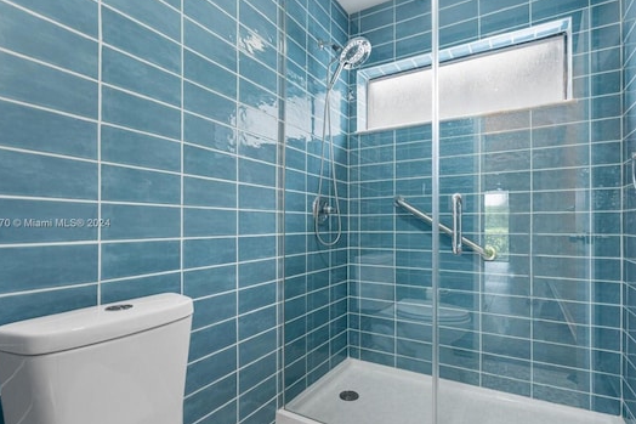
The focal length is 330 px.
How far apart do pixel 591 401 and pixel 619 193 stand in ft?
3.28

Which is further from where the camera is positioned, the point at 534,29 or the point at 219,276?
the point at 534,29

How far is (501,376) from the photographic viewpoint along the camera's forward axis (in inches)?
64.0

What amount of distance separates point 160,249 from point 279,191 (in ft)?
2.19

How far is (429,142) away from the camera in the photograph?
1.74 metres

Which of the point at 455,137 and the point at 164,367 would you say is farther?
the point at 455,137

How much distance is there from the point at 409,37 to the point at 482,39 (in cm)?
41

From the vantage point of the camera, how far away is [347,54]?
1.94 metres

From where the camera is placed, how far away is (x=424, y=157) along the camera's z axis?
1.75 metres

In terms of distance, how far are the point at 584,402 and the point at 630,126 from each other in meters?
1.31

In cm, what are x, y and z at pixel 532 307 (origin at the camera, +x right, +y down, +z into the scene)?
(109, 49, 157)

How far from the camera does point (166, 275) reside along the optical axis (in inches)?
44.2

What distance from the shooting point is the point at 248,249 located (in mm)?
1453

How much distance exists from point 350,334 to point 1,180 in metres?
1.71

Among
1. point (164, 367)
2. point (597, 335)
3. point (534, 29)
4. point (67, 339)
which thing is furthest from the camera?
point (534, 29)

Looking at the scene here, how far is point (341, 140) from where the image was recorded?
1.97 metres

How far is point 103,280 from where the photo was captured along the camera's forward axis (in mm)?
957

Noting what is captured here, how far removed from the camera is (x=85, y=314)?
817 mm

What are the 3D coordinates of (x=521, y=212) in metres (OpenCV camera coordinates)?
(1.03, 0.00, 1.58)

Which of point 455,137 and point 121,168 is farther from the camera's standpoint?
point 455,137

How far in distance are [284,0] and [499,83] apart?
4.19ft

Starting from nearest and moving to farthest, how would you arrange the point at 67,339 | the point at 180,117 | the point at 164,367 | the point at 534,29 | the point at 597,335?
1. the point at 67,339
2. the point at 164,367
3. the point at 180,117
4. the point at 597,335
5. the point at 534,29

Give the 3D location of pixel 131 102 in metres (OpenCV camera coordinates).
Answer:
(-0.55, -0.32, 1.04)
